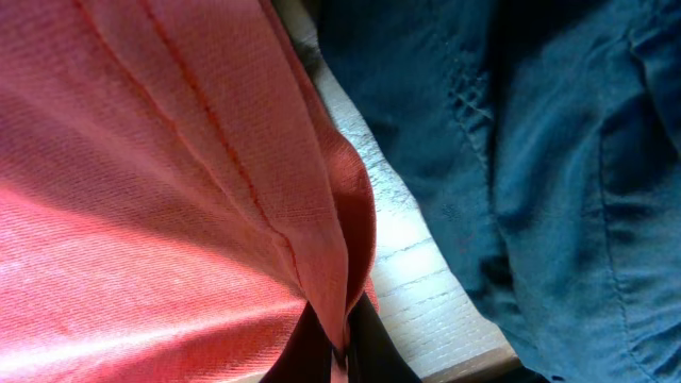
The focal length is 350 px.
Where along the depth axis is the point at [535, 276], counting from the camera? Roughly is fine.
Close to 9 centimetres.
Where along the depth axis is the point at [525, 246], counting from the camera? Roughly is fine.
Close to 9 centimetres.
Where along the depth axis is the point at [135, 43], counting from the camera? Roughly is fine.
Close to 6 centimetres.
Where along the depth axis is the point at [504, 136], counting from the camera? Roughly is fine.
Close to 8 centimetres.
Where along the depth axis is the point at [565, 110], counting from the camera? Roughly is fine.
Close to 7 centimetres.
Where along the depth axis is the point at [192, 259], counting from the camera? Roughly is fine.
Close to 10 centimetres.
